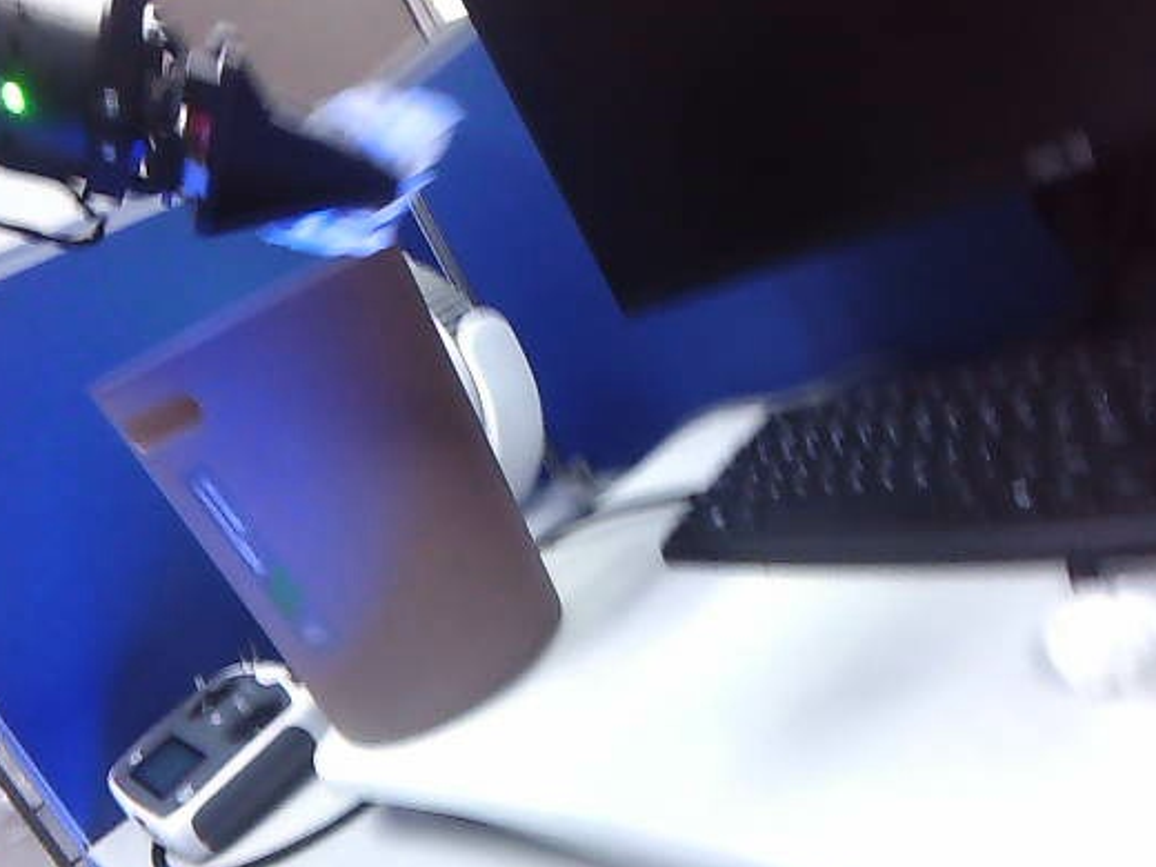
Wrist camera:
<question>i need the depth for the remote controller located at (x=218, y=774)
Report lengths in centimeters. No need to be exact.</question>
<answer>71 centimeters</answer>
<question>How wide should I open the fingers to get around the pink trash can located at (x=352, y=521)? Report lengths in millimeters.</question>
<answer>167 millimeters</answer>
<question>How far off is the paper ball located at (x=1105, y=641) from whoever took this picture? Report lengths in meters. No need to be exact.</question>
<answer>0.35 meters</answer>
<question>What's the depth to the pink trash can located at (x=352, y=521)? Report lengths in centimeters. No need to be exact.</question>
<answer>54 centimeters</answer>
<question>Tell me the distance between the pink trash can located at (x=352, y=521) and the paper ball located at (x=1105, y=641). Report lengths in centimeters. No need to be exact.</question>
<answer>35 centimeters</answer>
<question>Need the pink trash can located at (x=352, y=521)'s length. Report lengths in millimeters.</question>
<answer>254 millimeters</answer>
